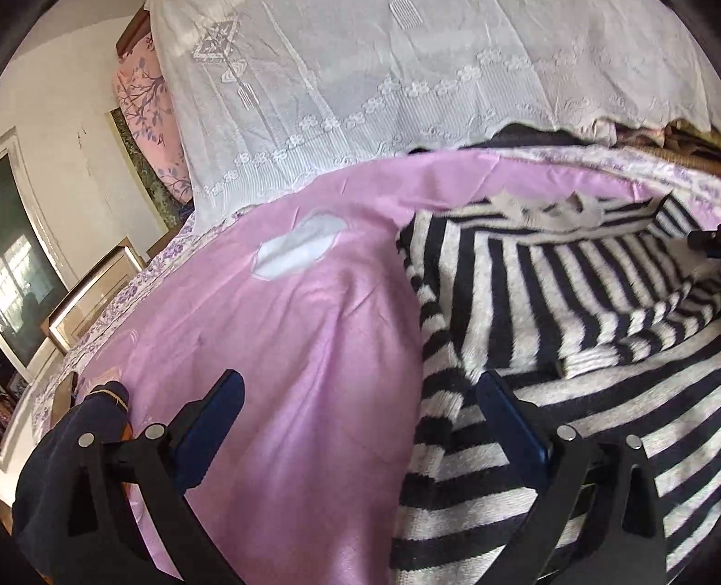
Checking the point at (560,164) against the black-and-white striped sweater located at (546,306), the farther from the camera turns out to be the point at (560,164).
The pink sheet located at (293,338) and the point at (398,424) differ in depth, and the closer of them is the point at (398,424).
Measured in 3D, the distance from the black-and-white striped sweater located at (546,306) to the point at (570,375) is 2.0 in.
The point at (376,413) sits 6.3 in from the camera.
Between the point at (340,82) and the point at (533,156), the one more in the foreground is the point at (533,156).
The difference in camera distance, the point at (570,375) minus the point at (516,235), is -4.6 in.
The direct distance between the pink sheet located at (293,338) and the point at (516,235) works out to 9.2 in.
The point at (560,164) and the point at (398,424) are 18.4 in apart.
